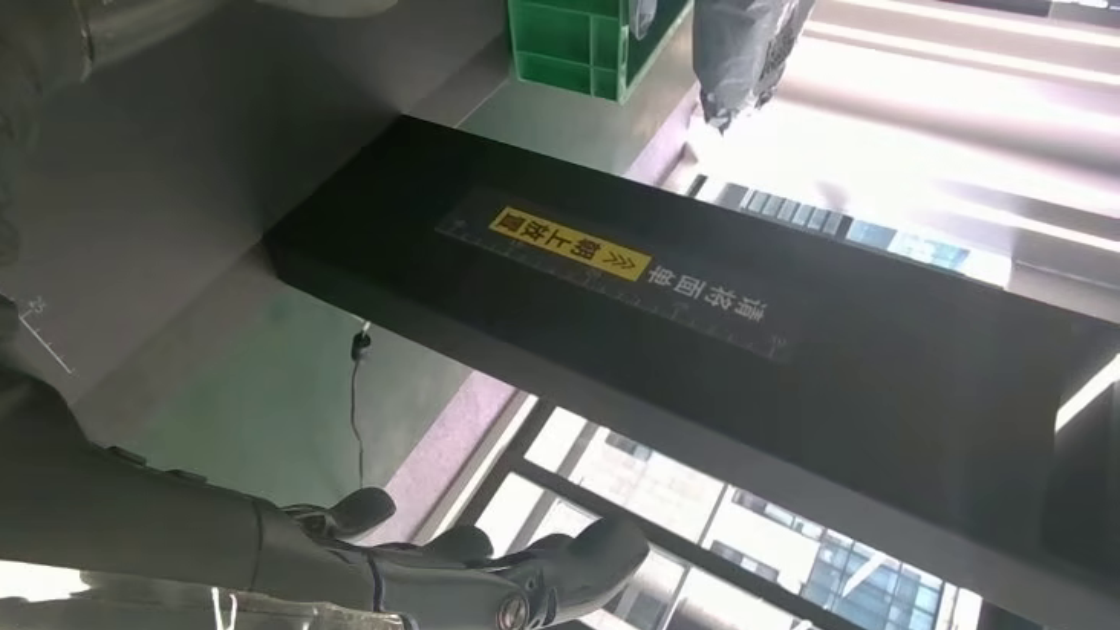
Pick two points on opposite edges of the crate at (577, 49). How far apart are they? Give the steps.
Physical size: about 11.9 cm
Opposite edges: (513, 51), (657, 51)
Size in the image = 657 - 513 = 144 px
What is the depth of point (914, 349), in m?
0.262
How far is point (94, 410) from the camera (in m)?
0.309
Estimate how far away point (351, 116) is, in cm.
37.7
